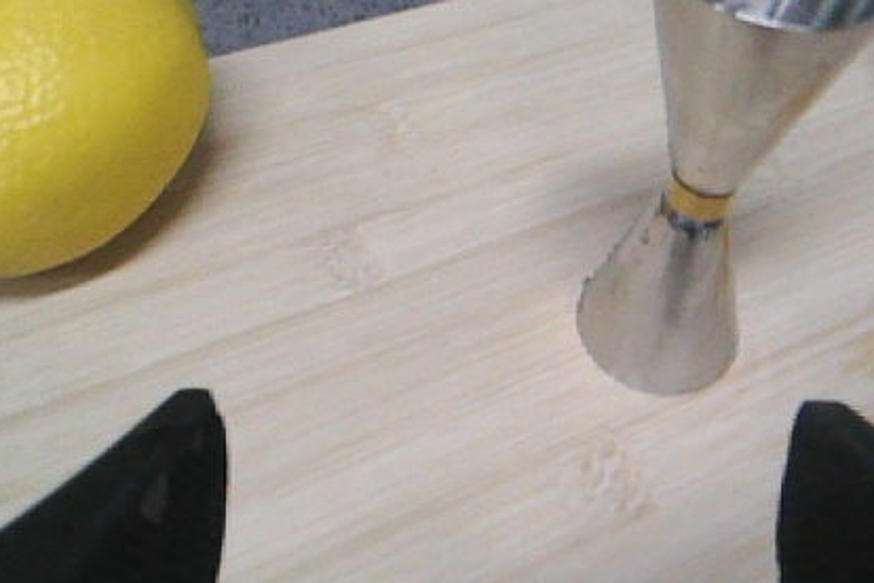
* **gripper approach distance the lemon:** 0.12 m
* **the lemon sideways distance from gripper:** left 0.10 m
